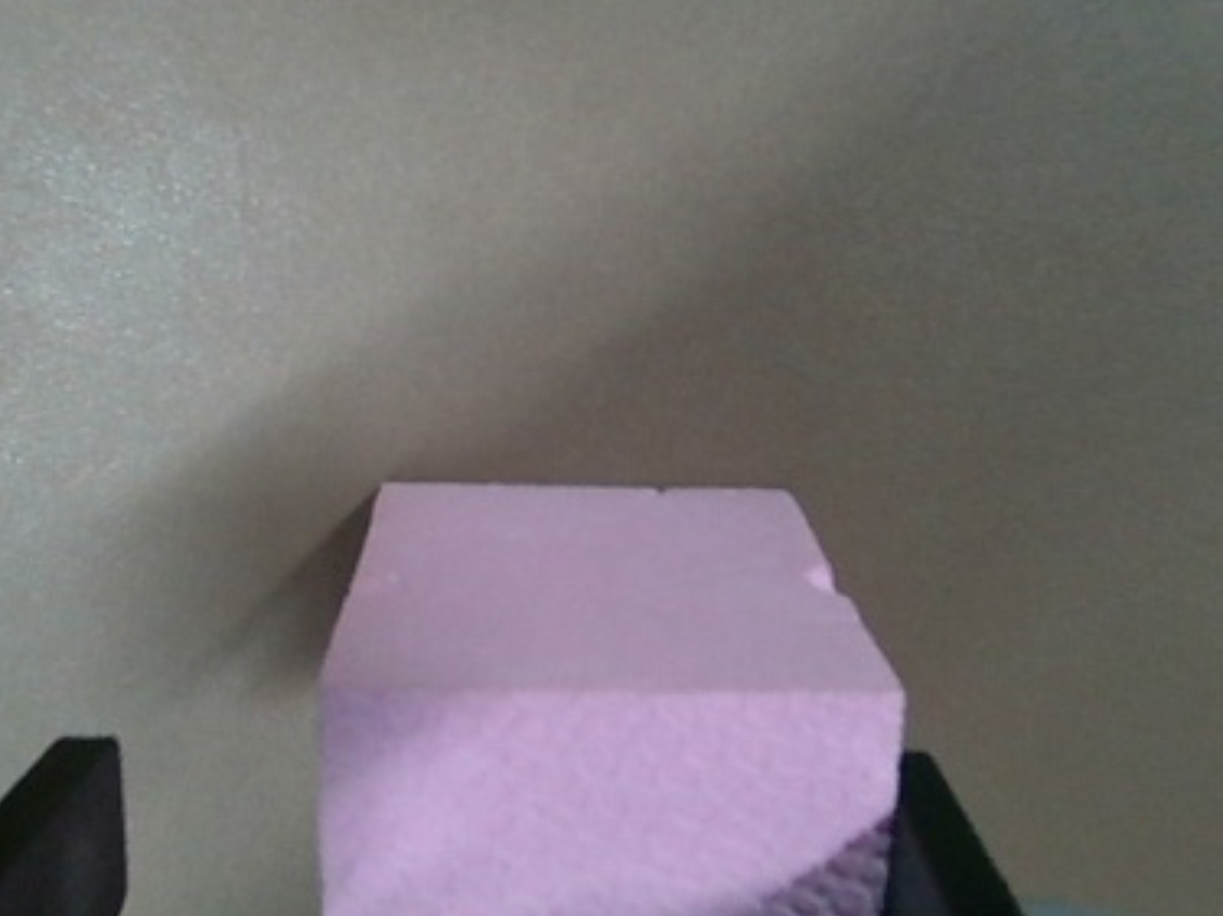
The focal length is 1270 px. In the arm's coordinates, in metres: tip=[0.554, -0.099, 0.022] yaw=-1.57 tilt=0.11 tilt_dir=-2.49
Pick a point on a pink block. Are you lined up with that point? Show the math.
Pink block: pixel (614, 793)
Spot straight below the gripper: (495, 814)
Offset right in the image ≈ 0.012 m
Offset up in the image ≈ 0.022 m
Image right, in the arm's axes = (cos(yaw), sin(yaw)) = (cos(-1.57), sin(-1.57)) = (0.001, -1.000)
Image up, in the arm's axes = (-sin(yaw), cos(yaw)) = (1.000, 0.001)
Move = offset right × image right + offset up × image up = 0.012 × (0.001, -1.000) + 0.022 × (1.000, 0.001) = (0.022, -0.012) m
Goal = tip + move = (0.554, -0.099) + (0.022, -0.012) = (0.576, -0.111) m
Length of the move = √(0.022² + (-0.012)²) = 0.025 m
Lined up (within 0.02 m)? 0.025 ≥ 0.02, so no
